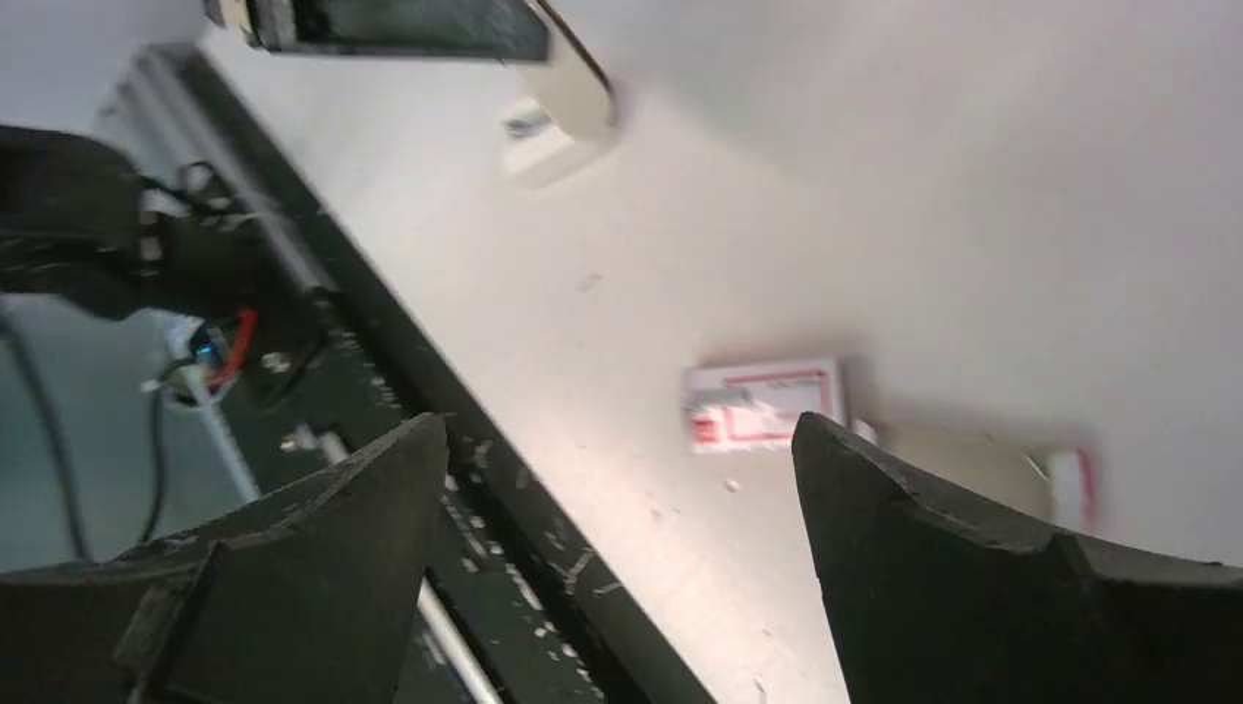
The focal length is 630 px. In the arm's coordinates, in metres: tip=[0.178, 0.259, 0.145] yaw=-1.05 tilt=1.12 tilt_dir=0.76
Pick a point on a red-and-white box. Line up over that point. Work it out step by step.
Red-and-white box: at (748, 402)
Where the gripper would land: (755, 442)
Offset right in the image ≈ -0.002 m
Offset up in the image ≈ 0.016 m
Image right, in the arm's axes = (cos(yaw), sin(yaw)) = (cos(-1.05), sin(-1.05)) = (0.498, -0.867)
Image up, in the arm's axes = (-sin(yaw), cos(yaw)) = (0.867, 0.498)
Move = offset right × image right + offset up × image up = -0.002 × (0.498, -0.867) + 0.016 × (0.867, 0.498) = (0.013, 0.010) m
New position = tip + move = (0.178, 0.259) + (0.013, 0.010) = (0.191, 0.269) m
Distance to move = √(0.013² + 0.010²) = 0.016 m
Lined up before moving (within 0.02 m)? 0.016 < 0.02, so yes
